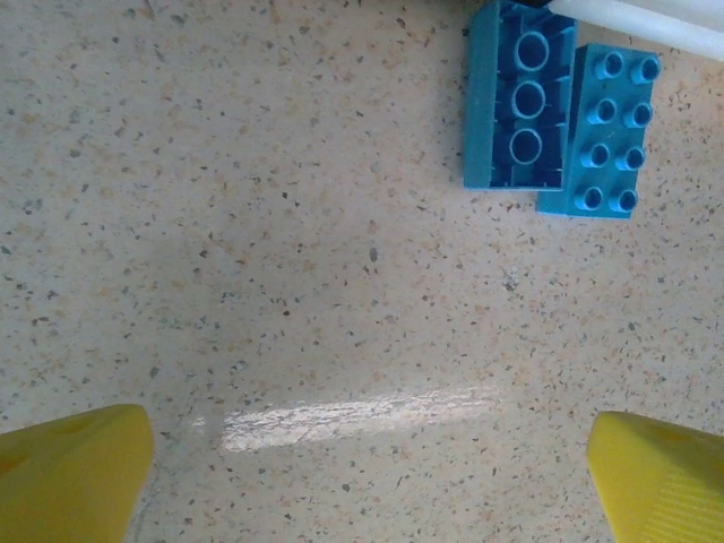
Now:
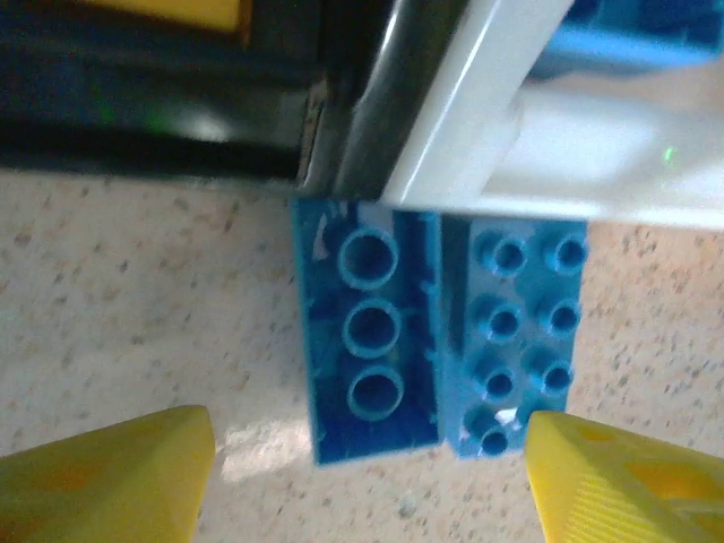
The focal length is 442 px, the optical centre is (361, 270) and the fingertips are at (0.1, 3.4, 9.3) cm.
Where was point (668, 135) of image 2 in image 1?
out of view
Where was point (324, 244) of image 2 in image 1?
[508, 35]
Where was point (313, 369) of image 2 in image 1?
[493, 119]
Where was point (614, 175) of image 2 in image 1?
out of view
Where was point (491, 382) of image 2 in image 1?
[595, 151]
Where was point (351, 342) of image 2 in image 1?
[515, 107]
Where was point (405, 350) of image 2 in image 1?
[543, 123]
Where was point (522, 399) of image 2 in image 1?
[609, 175]
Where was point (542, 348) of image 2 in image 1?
[625, 139]
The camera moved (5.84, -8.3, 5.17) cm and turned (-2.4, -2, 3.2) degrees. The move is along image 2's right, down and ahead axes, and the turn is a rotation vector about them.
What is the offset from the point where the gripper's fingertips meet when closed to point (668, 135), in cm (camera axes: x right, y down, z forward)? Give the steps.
Match in image 1: out of view, so can't triangulate
Depth by eye: about 7.7 cm
Right of the camera = (x - centre x) * depth / focal length = (668 - 361) * 7.7 / 442 = 5.3 cm
Down from the camera = (y - centre y) * depth / focal length = (135 - 270) * 7.7 / 442 = -2.4 cm
From the fingertips = (right, down, depth) - fingertips = (5.3, -2.4, 7.7) - (0.1, 3.4, 9.3) = (5.2, -5.8, -1.6) cm
Between the fingers? no
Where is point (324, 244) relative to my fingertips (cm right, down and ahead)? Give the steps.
Match in image 1: (508, 35)
Lens distortion: small
Without the rotation = (508, 35) rotated by (2.4, 2, -3.2) degrees = (515, -1)
Shift in y = -1 - 244 = -245 px
Pixels from centre = -1 - 270 = -271 px
Depth = (focal length * move down - pixels from centre * move ahead) / shift = (442 * (-8.3) - (-271) * 5.17) / (-245) = (-3668.6 - (-1401.07)) / (-245) = -2267.53 / (-245) = 9.3 cm
Right of the camera = (x - centre x) * depth / focal length = (324 - 361) * 9.3 / 442 = -0.8 cm
Down from the camera = (y - centre y) * depth / focal length = (244 - 270) * 9.3 / 442 = -0.5 cm
From the fingertips = (right, down, depth) - fingertips = (-0.8, -0.5, 9.3) - (0.1, 3.4, 9.3) = (-0.9, -3.9, 0.0) cm
Between the fingers? no
